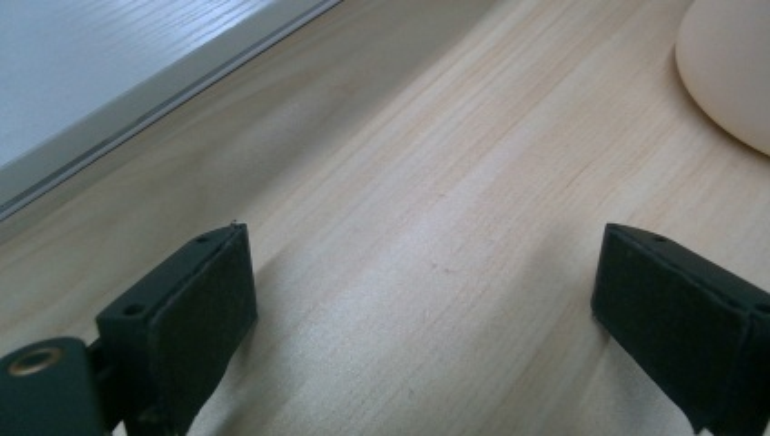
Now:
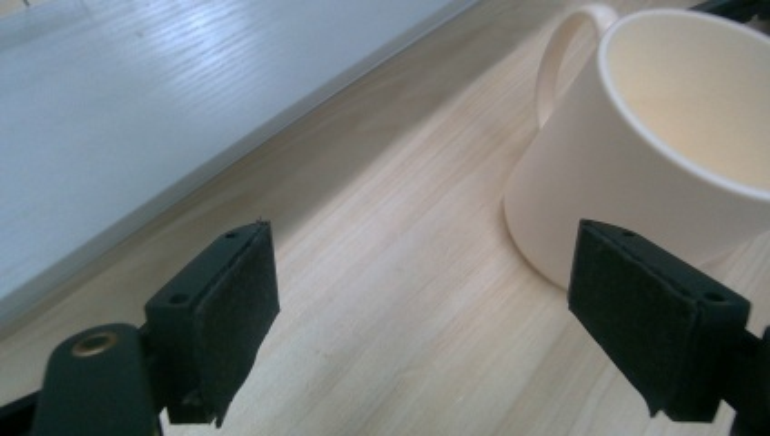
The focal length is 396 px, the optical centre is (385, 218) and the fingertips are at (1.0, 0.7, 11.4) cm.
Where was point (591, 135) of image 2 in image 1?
out of view
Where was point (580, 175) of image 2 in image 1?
out of view
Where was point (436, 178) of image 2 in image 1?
[566, 42]
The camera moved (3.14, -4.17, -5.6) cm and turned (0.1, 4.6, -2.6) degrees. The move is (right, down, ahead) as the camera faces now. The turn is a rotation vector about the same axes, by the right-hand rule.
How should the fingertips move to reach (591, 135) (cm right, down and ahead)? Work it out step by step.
Same point in image 1: out of view, so can't triangulate
Estimated depth ≈ 12.5 cm
Right of the camera = (x − centre x) × depth ÷ focal length = (591 − 385) × 12.5 ÷ 396 = 6.5 cm
Down from the camera = (y − centre y) × depth ÷ focal length = (135 − 218) × 12.5 ÷ 396 = -2.6 cm
From the fingertips = (right, down, depth) − fingertips = (6.5, -2.6, 12.5) − (1.0, 0.7, 11.4) = (5.5, -3.3, 1.1) cm
Would closing now pinch that exact spot? no
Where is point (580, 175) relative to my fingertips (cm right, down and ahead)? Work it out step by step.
Same point in image 1: out of view, so can't triangulate
Estimated depth ≈ 13.4 cm
Right of the camera = (x − centre x) × depth ÷ focal length = (580 − 385) × 13.4 ÷ 396 = 6.6 cm
Down from the camera = (y − centre y) × depth ÷ focal length = (175 − 218) × 13.4 ÷ 396 = -1.5 cm
From the fingertips = (right, down, depth) − fingertips = (6.6, -1.5, 13.4) − (1.0, 0.7, 11.4) = (5.6, -2.2, 2.0) cm
Would closing now pinch that exact spot? no
